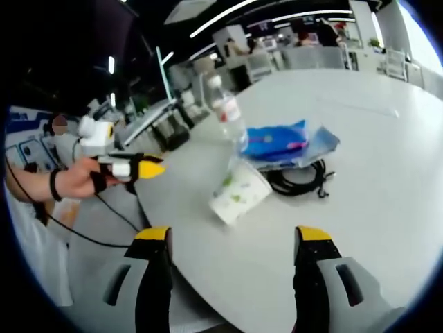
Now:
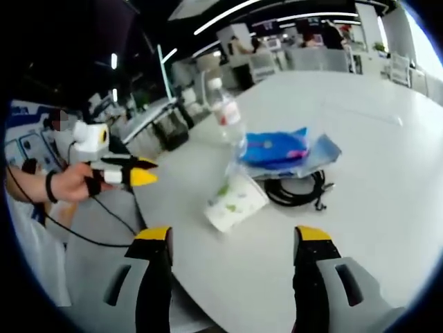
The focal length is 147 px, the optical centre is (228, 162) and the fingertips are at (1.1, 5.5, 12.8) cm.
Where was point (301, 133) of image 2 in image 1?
[300, 125]
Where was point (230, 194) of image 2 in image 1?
[234, 185]
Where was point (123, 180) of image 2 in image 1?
[131, 173]
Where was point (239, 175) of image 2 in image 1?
[242, 166]
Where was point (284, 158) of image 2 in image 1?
[285, 149]
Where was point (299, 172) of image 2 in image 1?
[300, 162]
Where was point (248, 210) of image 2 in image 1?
[252, 200]
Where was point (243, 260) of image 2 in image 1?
[249, 251]
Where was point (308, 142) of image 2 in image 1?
[307, 134]
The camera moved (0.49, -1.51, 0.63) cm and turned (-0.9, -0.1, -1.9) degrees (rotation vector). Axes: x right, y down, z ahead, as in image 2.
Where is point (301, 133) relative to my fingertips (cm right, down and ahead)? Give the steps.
Match in image 1: (300, 125)
Lens distortion: too large to triangulate
Depth ≈ 24.5 cm
Right of the camera ≈ 13.5 cm
Down from the camera ≈ -5.4 cm
From the fingertips = (right, down, depth) − fingertips = (13.5, -5.4, 24.5) − (1.1, 5.5, 12.8) = (12.4, -10.9, 11.7) cm
Would closing now pinch that exact spot? no
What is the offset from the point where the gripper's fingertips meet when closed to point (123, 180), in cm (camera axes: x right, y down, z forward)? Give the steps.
Match in image 1: (131, 173)
Lens distortion: too large to triangulate
Depth ≈ 19.8 cm
Right of the camera ≈ -17.5 cm
Down from the camera ≈ 3.0 cm
From the fingertips = (right, down, depth) − fingertips = (-17.5, 3.0, 19.8) − (1.1, 5.5, 12.8) = (-18.6, -2.5, 7.0) cm
Would closing now pinch that exact spot? no
